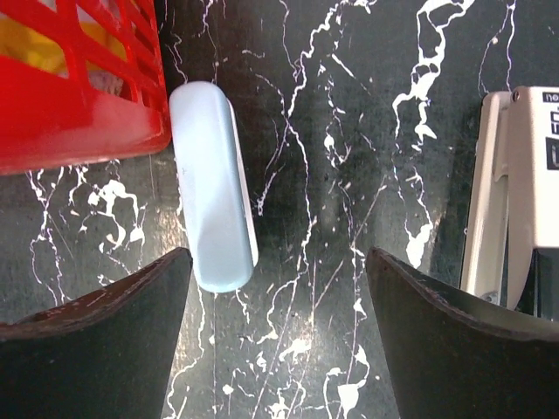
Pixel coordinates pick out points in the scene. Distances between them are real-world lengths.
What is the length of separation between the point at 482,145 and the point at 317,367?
17.2 centimetres

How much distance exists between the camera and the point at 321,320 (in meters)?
0.219

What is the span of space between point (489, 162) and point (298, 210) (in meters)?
0.115

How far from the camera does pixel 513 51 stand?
19.7 centimetres

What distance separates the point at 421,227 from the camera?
0.211 meters

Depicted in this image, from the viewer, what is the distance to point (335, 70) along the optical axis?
199 millimetres

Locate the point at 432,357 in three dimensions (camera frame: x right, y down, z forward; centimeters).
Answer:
(3.7, 3.6, 8.4)

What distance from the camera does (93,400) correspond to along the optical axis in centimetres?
7.3

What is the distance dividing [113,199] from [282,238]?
0.107 metres

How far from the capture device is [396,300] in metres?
0.110

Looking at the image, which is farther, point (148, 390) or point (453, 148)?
point (453, 148)

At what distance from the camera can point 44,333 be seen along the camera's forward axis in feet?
0.197

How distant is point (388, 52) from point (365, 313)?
15.9 centimetres

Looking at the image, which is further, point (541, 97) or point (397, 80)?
point (397, 80)

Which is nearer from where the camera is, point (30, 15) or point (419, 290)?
point (30, 15)

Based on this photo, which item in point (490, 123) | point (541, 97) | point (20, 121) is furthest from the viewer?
point (490, 123)

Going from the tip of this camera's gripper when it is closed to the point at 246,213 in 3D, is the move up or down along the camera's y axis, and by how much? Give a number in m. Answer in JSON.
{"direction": "up", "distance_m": 0.019}

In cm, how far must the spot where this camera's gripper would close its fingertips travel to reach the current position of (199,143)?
6.7

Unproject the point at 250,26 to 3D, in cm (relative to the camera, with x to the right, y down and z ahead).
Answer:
(-1.9, -10.8, 19.6)

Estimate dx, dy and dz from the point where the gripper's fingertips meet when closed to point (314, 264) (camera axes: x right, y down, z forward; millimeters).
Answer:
(22, 13, 65)

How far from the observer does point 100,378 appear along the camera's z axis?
0.075 metres

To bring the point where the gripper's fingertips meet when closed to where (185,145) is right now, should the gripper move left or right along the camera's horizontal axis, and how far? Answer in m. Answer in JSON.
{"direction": "left", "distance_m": 0.045}

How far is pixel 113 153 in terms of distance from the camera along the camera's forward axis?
0.115m

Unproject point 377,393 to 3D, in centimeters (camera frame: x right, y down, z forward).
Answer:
(6.3, 12.0, 22.5)

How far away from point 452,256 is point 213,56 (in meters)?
0.189

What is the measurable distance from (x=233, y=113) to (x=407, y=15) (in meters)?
0.115

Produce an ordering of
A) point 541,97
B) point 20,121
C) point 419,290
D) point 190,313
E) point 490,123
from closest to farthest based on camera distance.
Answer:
point 20,121
point 419,290
point 541,97
point 490,123
point 190,313
